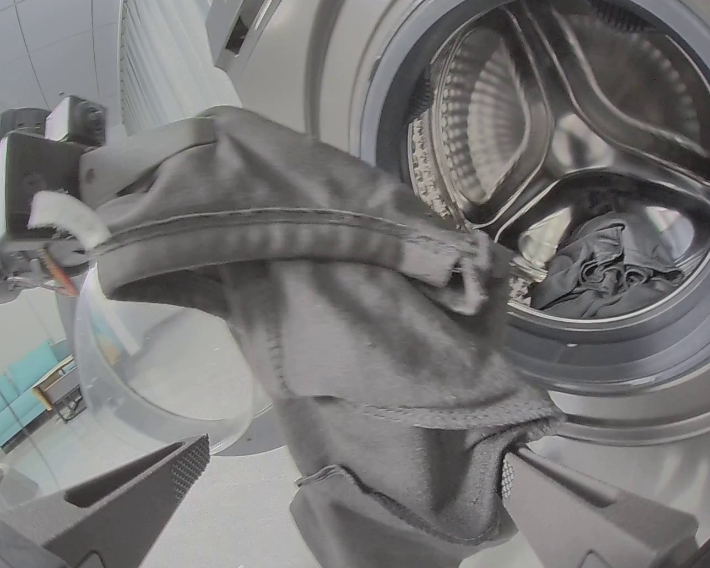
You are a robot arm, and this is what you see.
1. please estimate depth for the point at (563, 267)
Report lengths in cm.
37.1 cm
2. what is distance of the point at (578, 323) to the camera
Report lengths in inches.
10.3 in
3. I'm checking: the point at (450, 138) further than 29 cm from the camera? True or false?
true
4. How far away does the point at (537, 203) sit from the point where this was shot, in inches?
17.1 in
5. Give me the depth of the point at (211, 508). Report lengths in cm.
56.9 cm
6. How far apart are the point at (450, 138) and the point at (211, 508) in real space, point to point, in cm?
103.1 cm
